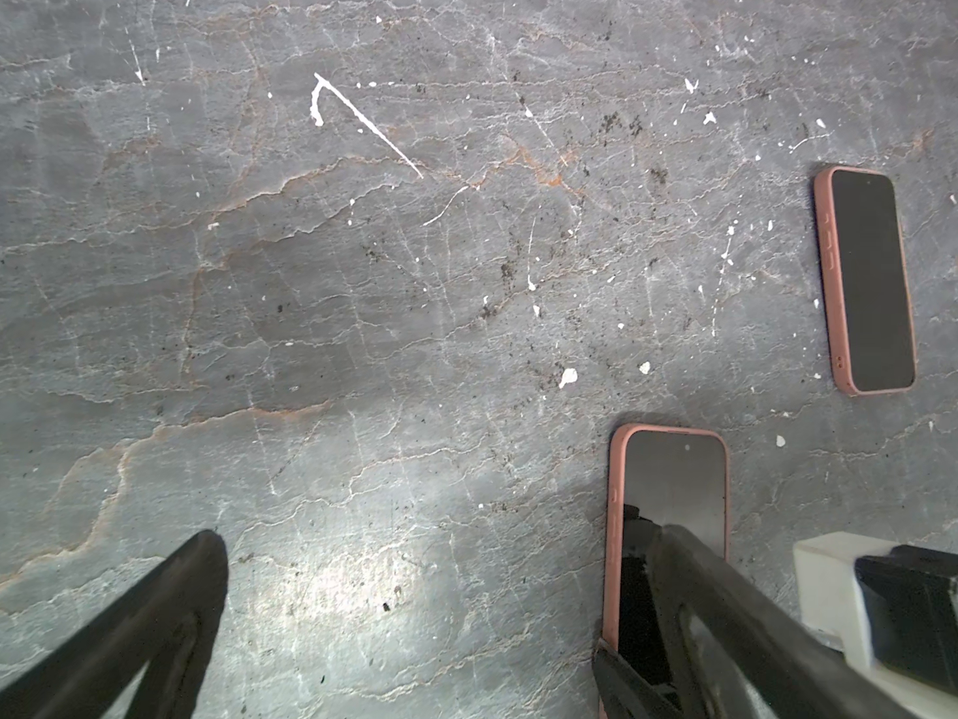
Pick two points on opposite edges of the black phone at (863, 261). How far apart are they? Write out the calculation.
True size: about 14.9 cm
Edge pixels: (854, 168), (876, 393)
Size in pixels = sqrt((876 - 854)^2 + (393 - 168)^2) = 226 px
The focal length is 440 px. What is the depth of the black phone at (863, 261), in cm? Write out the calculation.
Distance = focal length * true size / size in pixels = 440 * 14.9 / 226 = 29.0 cm
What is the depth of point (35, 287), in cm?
17.3
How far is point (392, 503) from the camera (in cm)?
20.4
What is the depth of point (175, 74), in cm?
19.8
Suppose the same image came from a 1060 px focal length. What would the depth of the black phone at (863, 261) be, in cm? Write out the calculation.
Distance = focal length * true size / size in pixels = 1060 * 14.9 / 226 = 69.9 cm
